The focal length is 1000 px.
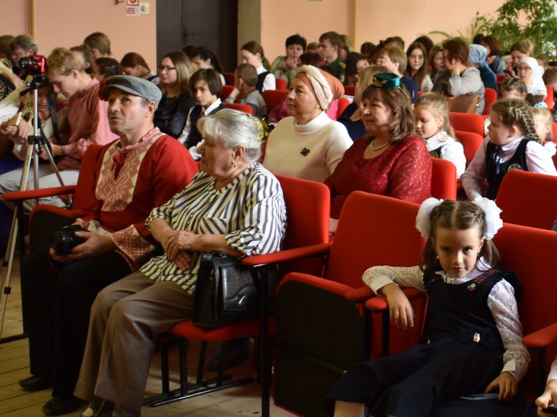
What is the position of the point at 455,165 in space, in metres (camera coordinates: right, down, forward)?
(0.78, -0.19, 4.39)

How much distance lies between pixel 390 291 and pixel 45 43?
7325mm

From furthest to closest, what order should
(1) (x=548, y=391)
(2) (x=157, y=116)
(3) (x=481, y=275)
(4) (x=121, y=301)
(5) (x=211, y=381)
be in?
(2) (x=157, y=116) → (5) (x=211, y=381) → (4) (x=121, y=301) → (3) (x=481, y=275) → (1) (x=548, y=391)

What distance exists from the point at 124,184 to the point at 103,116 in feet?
6.13

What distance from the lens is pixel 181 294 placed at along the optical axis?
3.61 metres

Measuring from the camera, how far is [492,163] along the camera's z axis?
4544 mm

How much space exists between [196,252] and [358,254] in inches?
23.6

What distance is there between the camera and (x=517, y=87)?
6.83 metres

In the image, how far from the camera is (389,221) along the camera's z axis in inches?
132

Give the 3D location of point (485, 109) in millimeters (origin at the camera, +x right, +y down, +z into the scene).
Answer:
(1646, -792, 7850)

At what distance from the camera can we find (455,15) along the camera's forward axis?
13023mm

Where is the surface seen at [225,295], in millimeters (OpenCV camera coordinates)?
(-170, 290, 3411)

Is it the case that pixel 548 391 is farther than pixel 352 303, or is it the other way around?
pixel 352 303

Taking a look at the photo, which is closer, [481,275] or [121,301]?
[481,275]

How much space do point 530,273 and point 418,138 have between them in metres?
1.32

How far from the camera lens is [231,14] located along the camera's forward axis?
11.2m

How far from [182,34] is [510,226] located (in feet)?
27.2

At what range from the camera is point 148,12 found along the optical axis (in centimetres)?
1026

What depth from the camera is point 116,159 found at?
164 inches

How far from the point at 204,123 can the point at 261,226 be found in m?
0.43

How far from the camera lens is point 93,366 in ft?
12.0

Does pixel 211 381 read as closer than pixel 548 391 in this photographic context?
No

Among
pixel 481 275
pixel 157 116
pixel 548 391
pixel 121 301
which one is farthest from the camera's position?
pixel 157 116
